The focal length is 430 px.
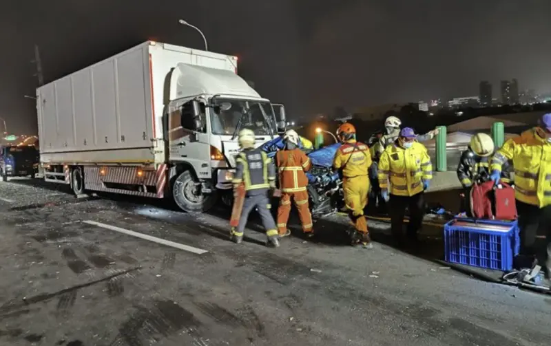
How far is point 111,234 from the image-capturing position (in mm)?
7594

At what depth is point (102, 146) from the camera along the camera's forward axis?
40.3ft

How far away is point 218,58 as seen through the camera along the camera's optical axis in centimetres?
1103

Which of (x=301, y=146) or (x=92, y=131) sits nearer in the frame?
(x=301, y=146)

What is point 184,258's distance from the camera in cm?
589

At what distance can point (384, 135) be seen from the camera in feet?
24.6

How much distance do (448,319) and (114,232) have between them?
6.09m

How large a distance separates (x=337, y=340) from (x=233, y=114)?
649cm

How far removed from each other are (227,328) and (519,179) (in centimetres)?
365

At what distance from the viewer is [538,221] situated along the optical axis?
4.89 m

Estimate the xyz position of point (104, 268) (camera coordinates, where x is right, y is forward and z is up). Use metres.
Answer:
(-2.22, 5.53, -1.24)

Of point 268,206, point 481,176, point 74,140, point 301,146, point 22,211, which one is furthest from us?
point 74,140

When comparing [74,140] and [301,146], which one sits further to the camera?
[74,140]

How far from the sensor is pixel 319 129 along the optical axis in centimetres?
1273

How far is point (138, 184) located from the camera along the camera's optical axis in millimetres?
11078

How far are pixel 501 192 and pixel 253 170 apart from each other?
3.31m

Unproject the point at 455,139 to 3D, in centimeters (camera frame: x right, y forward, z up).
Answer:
(876, 2072, 164)

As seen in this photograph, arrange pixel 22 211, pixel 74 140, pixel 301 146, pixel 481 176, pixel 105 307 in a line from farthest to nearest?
pixel 74 140 > pixel 22 211 > pixel 301 146 > pixel 481 176 > pixel 105 307

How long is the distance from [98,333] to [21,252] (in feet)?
12.4

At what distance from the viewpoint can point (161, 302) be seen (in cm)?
429

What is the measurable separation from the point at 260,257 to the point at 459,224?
8.44 feet

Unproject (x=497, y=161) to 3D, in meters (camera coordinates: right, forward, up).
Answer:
(2.55, 4.89, 0.13)

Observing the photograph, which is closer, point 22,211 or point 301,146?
point 301,146
